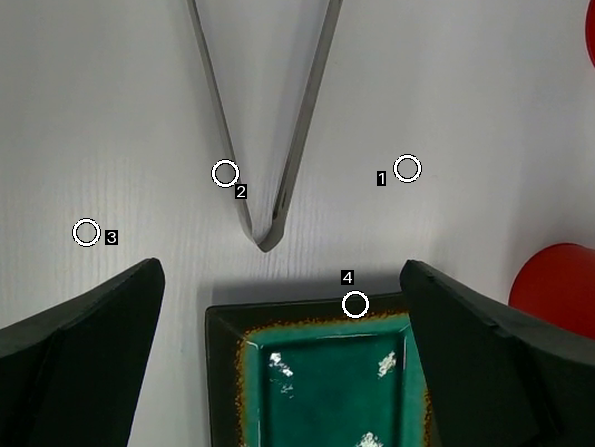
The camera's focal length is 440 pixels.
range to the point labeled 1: 34.8 centimeters
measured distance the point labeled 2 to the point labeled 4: 13.9 centimeters
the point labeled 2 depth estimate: 31.6 centimeters
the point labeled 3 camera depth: 30.2 centimeters
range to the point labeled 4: 33.3 centimeters
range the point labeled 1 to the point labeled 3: 24.6 centimeters
